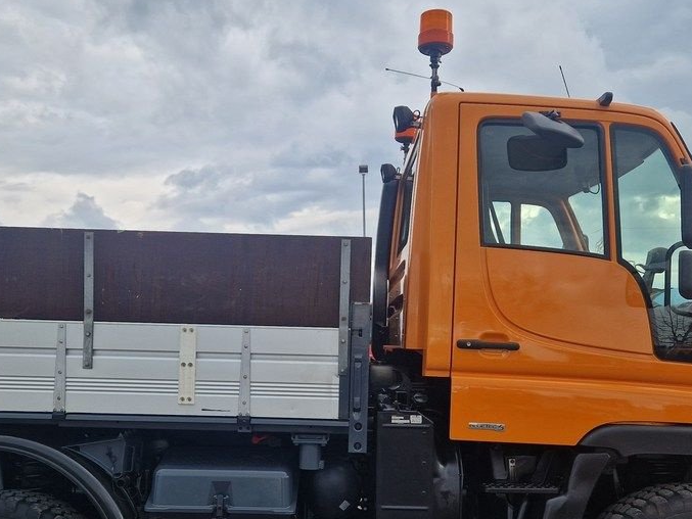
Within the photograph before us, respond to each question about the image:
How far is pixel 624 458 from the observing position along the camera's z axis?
3.61 m

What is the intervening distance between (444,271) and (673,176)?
3.95 feet

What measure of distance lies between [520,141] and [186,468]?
2267 mm

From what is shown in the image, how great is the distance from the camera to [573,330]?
3.69 meters

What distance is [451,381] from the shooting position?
12.1ft

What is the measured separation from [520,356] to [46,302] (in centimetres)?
224

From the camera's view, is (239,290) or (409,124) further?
(409,124)

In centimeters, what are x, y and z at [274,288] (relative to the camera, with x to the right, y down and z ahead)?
(-34, 14, 368)

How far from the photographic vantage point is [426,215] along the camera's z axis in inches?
153

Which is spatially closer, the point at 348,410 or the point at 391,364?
the point at 348,410

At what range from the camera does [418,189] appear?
401 cm

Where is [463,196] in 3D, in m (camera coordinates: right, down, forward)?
(0.57, -0.30, 3.84)

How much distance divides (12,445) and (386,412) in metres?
1.76

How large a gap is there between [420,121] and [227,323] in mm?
1648

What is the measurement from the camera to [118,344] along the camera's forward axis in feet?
11.9

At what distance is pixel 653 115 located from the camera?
392 centimetres

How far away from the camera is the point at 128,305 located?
366 centimetres

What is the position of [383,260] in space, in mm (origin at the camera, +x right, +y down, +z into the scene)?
(249, 9, 5197)

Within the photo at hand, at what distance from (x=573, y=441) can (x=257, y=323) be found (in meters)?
1.58

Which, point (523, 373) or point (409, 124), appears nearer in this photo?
point (523, 373)

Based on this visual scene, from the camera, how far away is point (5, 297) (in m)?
3.66
